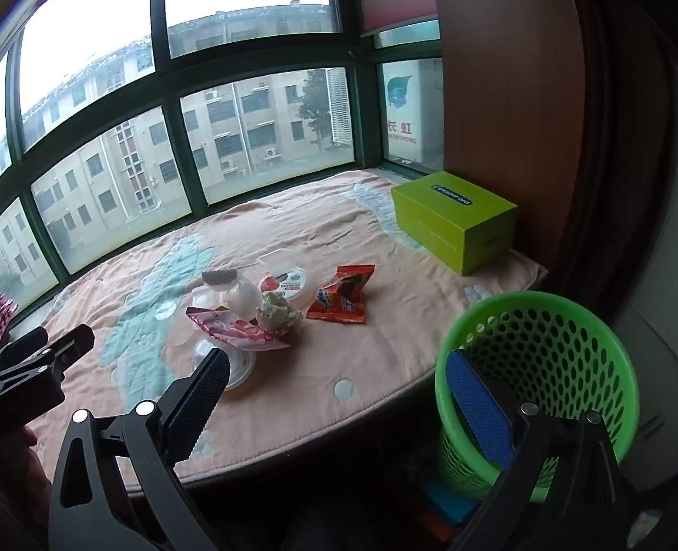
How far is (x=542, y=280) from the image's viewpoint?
1.235 ft

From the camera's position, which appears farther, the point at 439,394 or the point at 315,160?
the point at 315,160

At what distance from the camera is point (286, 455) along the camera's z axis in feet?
0.747

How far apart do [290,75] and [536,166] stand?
2.490 feet

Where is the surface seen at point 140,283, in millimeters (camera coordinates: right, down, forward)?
(-481, 19, 520)

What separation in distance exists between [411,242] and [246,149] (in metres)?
0.613

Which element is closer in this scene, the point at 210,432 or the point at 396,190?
the point at 210,432

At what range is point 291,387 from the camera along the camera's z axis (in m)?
0.292

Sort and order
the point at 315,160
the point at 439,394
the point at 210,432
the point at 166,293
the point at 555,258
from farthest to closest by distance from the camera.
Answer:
the point at 315,160 → the point at 166,293 → the point at 555,258 → the point at 210,432 → the point at 439,394

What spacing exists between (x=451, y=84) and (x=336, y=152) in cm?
57.5

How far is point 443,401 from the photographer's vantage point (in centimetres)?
20.7

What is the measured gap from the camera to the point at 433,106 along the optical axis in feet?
2.960

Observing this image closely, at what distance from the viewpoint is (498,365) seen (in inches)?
13.86

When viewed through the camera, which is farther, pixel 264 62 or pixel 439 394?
pixel 264 62

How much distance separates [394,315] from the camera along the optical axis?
1.185 feet

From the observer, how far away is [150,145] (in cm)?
59.5

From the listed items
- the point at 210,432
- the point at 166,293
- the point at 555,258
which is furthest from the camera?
the point at 166,293

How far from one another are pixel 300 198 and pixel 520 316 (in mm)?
644

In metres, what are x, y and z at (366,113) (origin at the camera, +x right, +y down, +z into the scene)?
(0.097, -0.574, 0.826)

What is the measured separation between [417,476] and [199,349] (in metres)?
0.393

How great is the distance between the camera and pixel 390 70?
2.927 ft

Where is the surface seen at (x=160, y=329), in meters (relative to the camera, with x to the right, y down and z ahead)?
(-0.314, 0.096, 0.390)

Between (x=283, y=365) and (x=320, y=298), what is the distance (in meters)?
0.106
